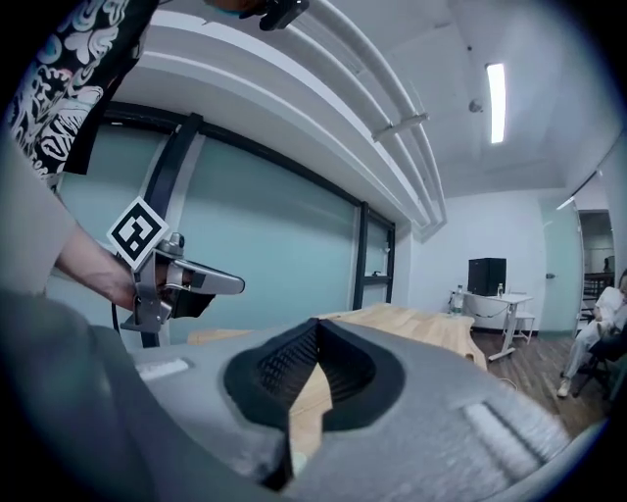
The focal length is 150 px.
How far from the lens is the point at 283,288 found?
107.3 cm

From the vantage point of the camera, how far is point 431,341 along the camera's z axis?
492mm

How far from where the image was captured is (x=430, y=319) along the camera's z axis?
30.97 inches

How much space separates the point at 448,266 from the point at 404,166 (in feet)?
7.664

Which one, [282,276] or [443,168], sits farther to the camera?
[443,168]

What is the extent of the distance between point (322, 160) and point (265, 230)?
67.8 centimetres

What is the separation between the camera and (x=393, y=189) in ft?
5.460

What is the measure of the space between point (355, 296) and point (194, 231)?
1570 millimetres

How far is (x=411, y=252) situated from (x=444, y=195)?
178.7 cm

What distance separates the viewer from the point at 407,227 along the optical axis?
2179 mm

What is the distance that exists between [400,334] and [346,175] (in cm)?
121.0

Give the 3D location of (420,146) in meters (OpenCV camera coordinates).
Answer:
(0.880, -0.834, 0.951)

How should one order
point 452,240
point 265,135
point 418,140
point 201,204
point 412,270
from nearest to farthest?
point 201,204
point 265,135
point 418,140
point 412,270
point 452,240

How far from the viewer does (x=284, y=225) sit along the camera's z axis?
109.5 centimetres

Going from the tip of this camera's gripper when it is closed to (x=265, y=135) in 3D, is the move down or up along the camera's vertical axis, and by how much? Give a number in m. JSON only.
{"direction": "up", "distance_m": 0.766}

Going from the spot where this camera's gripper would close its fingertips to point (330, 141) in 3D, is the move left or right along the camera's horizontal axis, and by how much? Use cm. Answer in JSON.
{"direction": "right", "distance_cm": 11.0}

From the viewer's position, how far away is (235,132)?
29.79 inches

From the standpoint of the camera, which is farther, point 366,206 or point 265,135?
point 366,206

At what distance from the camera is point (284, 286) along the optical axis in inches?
42.52

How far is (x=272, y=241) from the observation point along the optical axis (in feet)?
3.373

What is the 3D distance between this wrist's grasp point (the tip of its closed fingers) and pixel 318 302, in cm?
128.4

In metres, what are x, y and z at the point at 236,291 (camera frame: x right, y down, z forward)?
(-0.118, 0.068, 0.199)

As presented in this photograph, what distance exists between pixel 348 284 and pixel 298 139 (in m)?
1.435

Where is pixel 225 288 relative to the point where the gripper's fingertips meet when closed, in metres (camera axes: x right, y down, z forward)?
(-0.120, 0.007, 0.079)

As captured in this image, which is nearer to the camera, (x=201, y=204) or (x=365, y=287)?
(x=201, y=204)

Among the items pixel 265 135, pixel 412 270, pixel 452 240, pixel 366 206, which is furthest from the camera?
pixel 452 240

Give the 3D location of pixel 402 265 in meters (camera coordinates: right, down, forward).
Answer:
(1.368, 0.307, 2.151)
